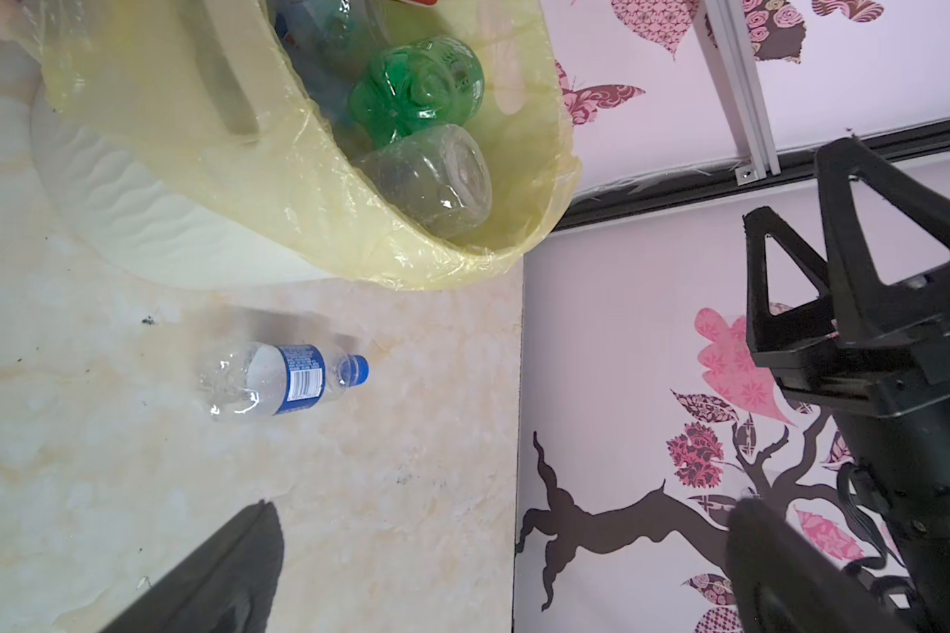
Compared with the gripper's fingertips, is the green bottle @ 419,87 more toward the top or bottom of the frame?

The green bottle @ 419,87 is nearer the top of the frame than the gripper's fingertips.

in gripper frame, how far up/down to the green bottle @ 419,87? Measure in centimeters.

It's 4.9 centimeters up.

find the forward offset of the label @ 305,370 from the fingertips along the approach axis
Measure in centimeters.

Close to 28.0 centimeters.

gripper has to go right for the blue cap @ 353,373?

No

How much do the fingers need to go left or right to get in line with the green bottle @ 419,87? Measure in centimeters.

Probably 4.2 centimeters left.

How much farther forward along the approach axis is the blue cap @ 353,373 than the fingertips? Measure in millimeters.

It's 334 millimeters.

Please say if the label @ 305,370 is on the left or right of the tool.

Left, that's it.

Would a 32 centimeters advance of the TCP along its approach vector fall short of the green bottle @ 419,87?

No

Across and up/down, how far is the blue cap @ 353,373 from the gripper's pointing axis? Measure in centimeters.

The gripper should go 14.9 centimeters left and 23.3 centimeters down.

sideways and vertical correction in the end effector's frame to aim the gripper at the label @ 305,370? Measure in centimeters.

To line the gripper up with the label @ 305,370 in its own frame, it should move 17.1 centimeters left and 18.6 centimeters down.

